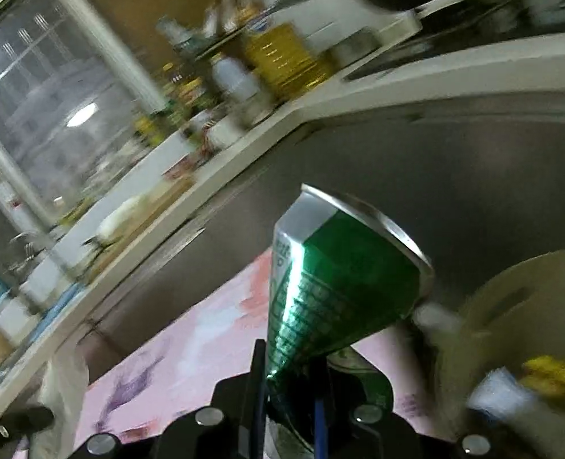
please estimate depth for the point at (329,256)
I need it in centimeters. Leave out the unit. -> 9.9
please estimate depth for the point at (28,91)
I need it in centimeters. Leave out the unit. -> 119.3
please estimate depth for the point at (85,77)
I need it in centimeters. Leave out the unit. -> 128.2
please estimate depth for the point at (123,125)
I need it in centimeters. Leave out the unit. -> 133.9
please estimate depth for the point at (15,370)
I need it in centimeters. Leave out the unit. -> 75.0
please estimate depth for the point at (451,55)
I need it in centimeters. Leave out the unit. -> 41.7
